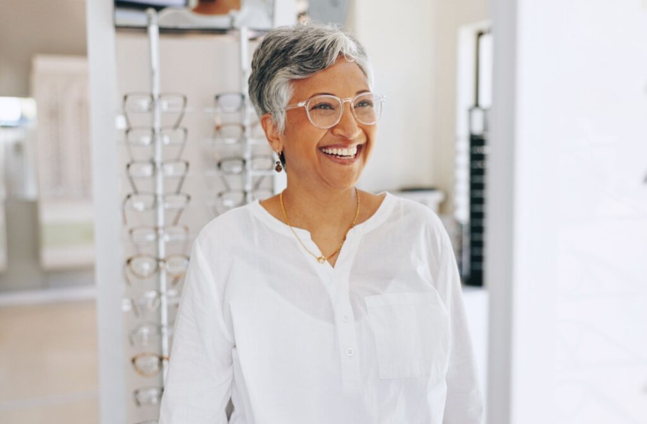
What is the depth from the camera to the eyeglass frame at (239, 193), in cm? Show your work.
Opposite edges: (212, 203), (273, 181)
True size across the line of sight: about 20.9 cm
Apparent size = sqrt((273 - 212)^2 + (203 - 181)^2) = 65 px
Focal length: about 590 px
Depth = focal length * true size / apparent size = 590 * 20.9 / 65 = 189.7 cm
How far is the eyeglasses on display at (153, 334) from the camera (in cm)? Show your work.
Opposite edges: (128, 337), (172, 330)
True size across the line of sight: about 13.5 cm
Apparent size = sqrt((172 - 128)^2 + (337 - 330)^2) = 45 px
Depth = focal length * true size / apparent size = 590 * 13.5 / 45 = 177.0 cm
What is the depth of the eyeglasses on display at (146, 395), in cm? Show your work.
Opposite edges: (132, 395), (163, 393)
True size across the line of sight: about 9.3 cm
Apparent size = sqrt((163 - 132)^2 + (395 - 393)^2) = 31 px
Depth = focal length * true size / apparent size = 590 * 9.3 / 31 = 177.0 cm
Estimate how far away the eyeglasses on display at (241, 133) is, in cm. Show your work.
Opposite edges: (212, 134), (263, 134)
True size across the line of sight: about 16.3 cm
Apparent size = 263 - 212 = 51 px
Depth = focal length * true size / apparent size = 590 * 16.3 / 51 = 188.6 cm
